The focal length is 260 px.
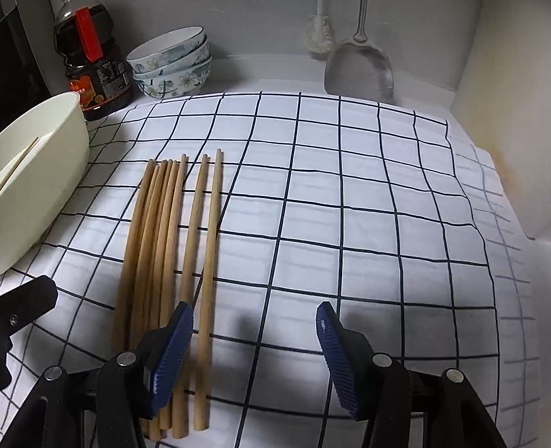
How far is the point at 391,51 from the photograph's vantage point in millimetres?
320

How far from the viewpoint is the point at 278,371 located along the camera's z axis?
0.446ft

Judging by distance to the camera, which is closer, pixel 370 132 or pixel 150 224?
pixel 150 224

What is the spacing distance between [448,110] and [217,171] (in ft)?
1.374

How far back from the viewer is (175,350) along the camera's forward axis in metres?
0.083

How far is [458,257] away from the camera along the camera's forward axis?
179 mm

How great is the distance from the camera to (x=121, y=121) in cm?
29.9

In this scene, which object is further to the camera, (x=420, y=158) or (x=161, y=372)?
(x=420, y=158)

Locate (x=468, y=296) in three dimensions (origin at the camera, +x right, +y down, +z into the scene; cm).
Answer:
(15.5, 5.2, 16.0)

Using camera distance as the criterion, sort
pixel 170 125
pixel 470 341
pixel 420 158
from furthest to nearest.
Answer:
pixel 170 125 → pixel 420 158 → pixel 470 341

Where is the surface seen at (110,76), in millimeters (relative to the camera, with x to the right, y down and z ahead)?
(-248, -239, 301)

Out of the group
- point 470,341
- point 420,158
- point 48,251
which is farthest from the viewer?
point 420,158

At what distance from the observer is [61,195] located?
197mm

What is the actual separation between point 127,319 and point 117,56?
1.291 ft

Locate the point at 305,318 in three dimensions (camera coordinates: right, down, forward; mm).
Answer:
(19, 59, 157)

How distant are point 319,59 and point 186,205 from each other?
0.314 meters

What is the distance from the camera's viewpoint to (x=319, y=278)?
0.572 feet

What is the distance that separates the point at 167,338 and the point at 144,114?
0.314 meters

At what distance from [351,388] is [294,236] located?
13.4cm

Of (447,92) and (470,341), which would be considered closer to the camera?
(470,341)

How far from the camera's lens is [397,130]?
268 millimetres

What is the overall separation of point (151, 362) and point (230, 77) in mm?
427

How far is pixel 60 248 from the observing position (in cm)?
18.4
